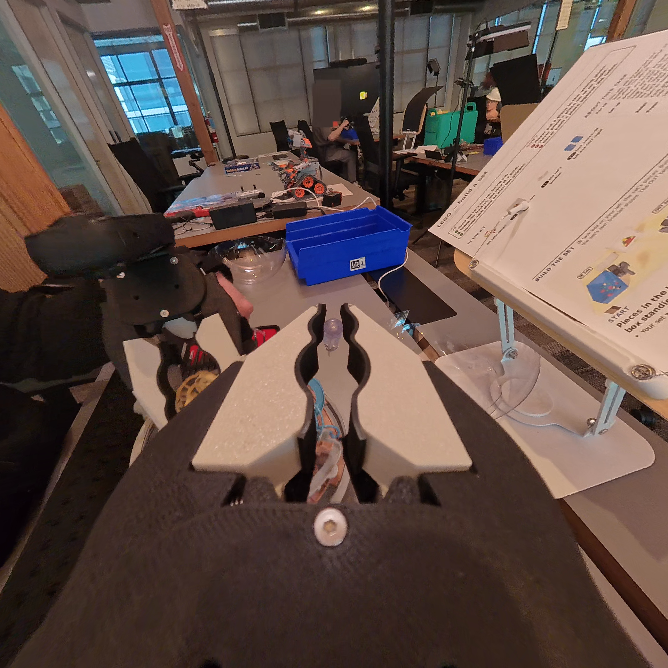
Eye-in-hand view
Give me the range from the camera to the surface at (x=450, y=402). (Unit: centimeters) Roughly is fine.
Its depth is about 8 cm.

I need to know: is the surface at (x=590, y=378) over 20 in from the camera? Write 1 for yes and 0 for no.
1

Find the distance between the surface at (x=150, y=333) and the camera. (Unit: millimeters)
I'd estimate 228 mm.

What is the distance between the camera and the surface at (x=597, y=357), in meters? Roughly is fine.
Depth: 0.23 m.

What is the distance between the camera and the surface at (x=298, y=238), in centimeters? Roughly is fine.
82 cm.

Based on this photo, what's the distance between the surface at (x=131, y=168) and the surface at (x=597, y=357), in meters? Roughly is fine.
I'd say 2.75 m.

